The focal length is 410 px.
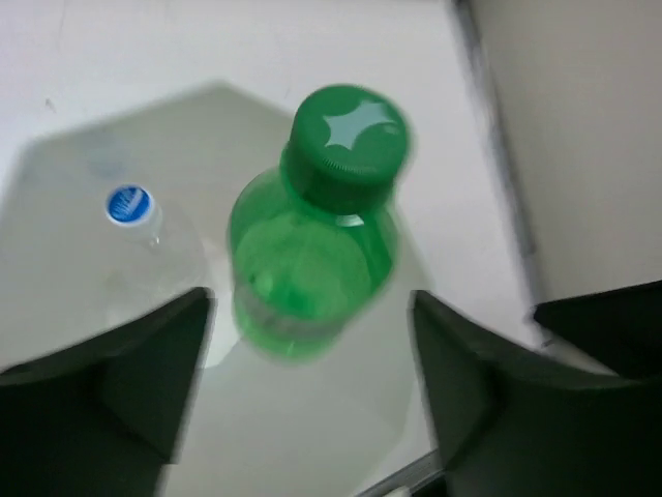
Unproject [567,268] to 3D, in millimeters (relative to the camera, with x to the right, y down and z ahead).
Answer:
(425, 28, 701)

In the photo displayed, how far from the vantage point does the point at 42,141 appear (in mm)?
397

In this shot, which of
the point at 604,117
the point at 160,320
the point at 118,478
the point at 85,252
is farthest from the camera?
the point at 604,117

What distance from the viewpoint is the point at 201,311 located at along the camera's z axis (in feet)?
0.460

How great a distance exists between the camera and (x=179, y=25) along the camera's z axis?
460 mm

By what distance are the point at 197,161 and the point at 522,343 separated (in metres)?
0.554

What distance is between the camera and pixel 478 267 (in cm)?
61.4

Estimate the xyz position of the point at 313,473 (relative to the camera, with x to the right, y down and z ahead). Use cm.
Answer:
(-1.1, 26.6, 48.5)

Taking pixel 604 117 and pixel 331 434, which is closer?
pixel 331 434

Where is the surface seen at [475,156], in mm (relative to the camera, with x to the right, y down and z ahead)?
(237, -148, 630)

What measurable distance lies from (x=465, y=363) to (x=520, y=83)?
72.8 cm

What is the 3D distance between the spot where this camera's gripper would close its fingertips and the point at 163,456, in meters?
0.067

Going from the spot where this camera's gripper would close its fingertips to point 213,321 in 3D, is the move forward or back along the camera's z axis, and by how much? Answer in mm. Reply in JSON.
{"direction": "forward", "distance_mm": 301}

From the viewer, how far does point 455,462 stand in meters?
0.098

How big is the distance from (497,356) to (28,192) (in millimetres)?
451

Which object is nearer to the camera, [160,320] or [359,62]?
[160,320]

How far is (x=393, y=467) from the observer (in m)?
0.529

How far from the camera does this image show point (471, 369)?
0.287 ft

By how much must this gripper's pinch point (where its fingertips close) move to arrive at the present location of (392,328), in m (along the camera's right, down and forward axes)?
(0.098, 0.085, 0.394)

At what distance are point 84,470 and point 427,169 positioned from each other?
574 mm

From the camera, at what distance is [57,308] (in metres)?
0.392

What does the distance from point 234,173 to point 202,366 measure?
22.0 centimetres

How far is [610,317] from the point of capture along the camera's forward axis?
0.680 ft

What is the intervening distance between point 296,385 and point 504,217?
0.418m

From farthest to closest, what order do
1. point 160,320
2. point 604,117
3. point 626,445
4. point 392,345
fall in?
1. point 604,117
2. point 392,345
3. point 160,320
4. point 626,445

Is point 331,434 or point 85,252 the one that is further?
point 331,434

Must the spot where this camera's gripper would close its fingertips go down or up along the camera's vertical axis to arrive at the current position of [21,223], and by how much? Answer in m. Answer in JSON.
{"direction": "up", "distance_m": 0.045}
